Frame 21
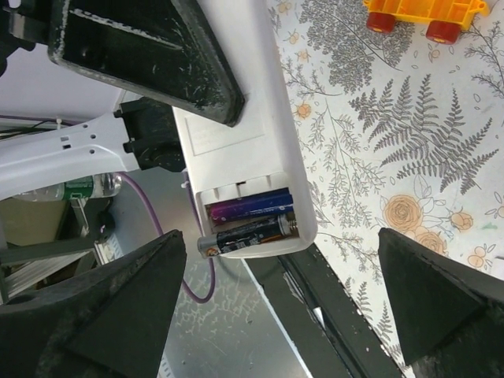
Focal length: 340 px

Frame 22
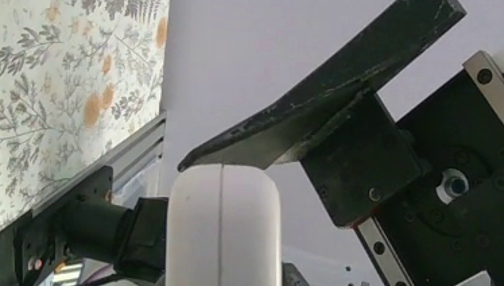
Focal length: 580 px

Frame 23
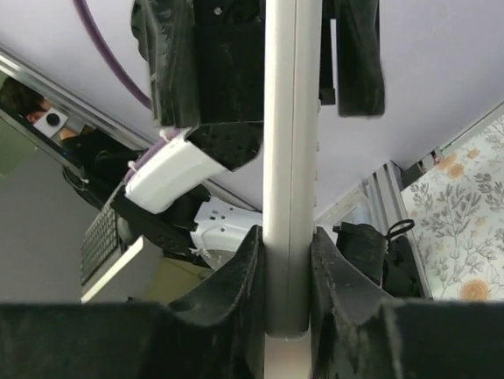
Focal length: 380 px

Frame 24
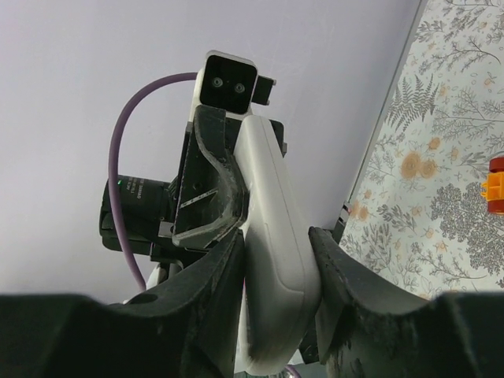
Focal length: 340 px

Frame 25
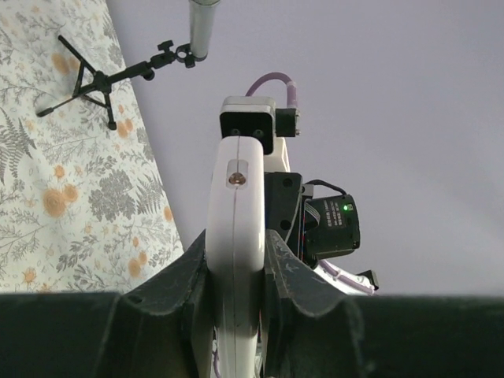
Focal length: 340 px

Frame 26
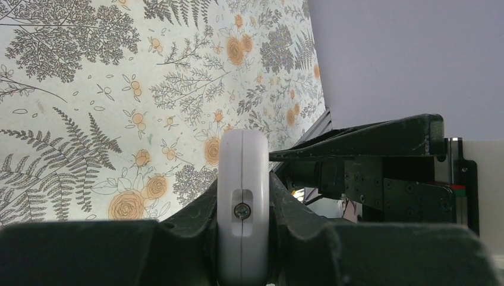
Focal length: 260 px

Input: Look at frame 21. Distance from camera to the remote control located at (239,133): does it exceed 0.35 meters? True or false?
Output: False
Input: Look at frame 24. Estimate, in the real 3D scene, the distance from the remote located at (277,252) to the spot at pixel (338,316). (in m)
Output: 0.039
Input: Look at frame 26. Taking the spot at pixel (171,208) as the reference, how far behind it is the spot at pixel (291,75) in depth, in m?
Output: 0.271
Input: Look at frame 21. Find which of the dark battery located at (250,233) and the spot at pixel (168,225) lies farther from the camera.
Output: spot at pixel (168,225)
